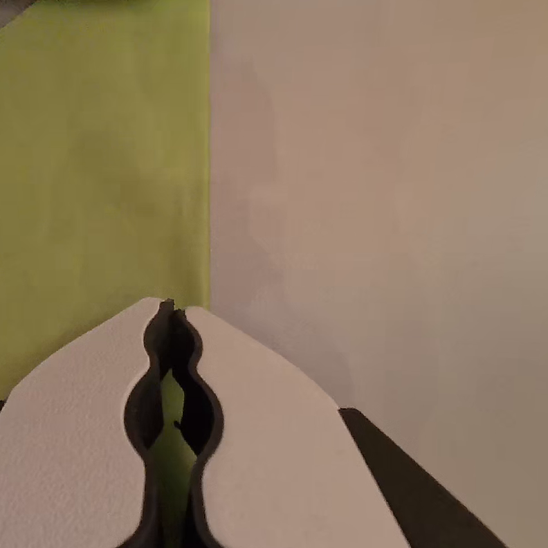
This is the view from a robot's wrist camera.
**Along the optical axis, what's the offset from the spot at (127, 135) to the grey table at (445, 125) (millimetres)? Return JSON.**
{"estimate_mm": 42}

